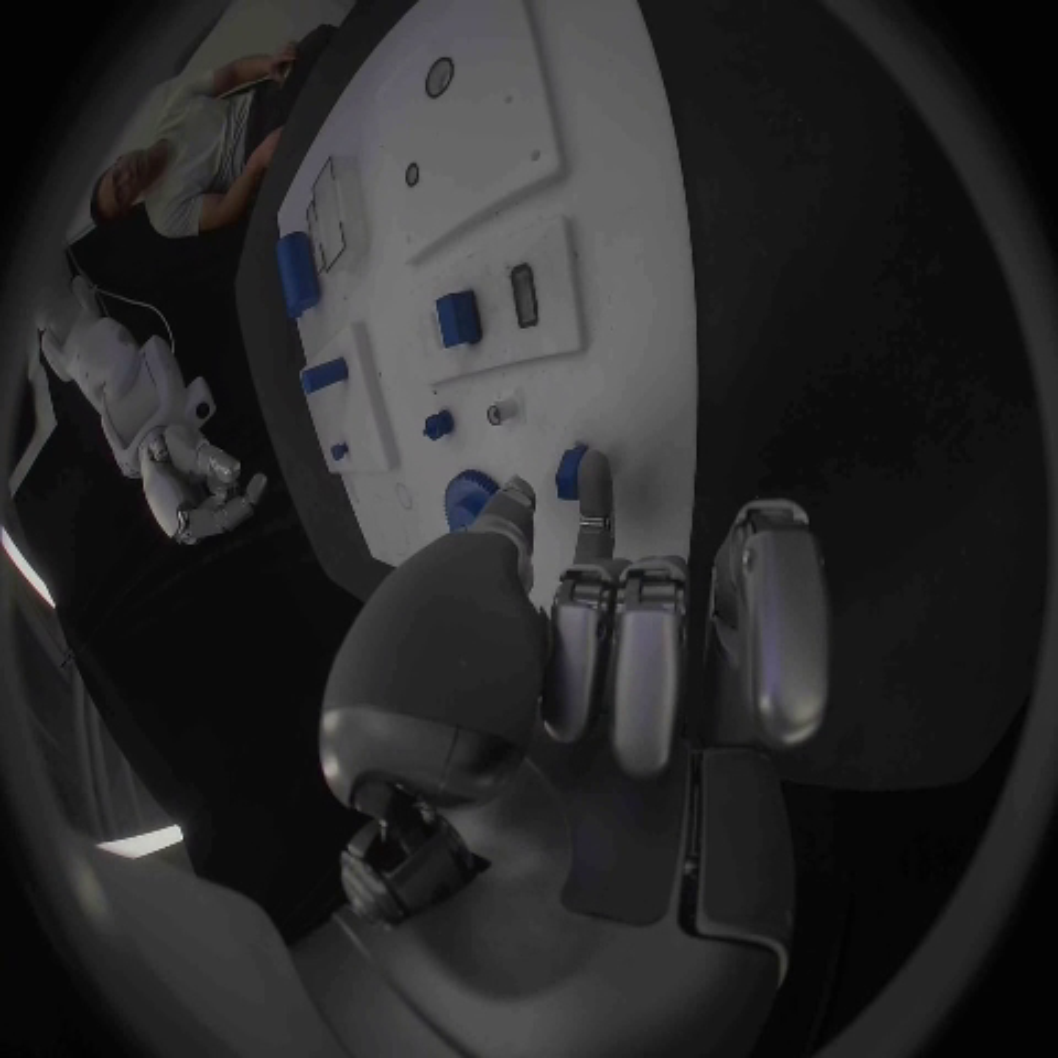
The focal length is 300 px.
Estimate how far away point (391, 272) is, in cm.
17.0
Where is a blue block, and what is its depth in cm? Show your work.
Location: (457, 314)
Endpoints: (453, 293), (463, 343)
Apparent size = √((463 - 453)² + (343 - 293)²) = 51 px
True size ≈ 2.2 cm
Depth = focal length · true size / apparent size = 300 · 2.2 / 51 = 12.9 cm
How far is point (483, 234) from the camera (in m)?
0.131
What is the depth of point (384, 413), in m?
0.235
